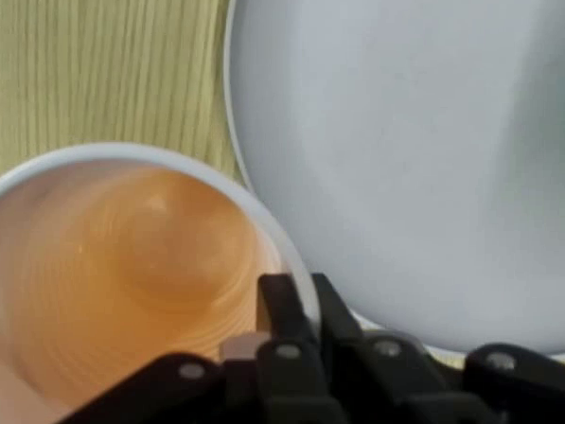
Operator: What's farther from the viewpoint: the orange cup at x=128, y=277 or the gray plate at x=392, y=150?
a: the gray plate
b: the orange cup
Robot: a
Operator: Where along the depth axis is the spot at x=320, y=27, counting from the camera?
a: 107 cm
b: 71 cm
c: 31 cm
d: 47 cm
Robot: c
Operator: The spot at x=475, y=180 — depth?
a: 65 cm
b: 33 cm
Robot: b
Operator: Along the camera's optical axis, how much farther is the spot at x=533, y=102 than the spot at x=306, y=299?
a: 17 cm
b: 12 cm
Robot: a
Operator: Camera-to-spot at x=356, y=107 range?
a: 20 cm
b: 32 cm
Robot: b
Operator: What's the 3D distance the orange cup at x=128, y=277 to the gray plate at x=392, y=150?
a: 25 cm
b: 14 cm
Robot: b
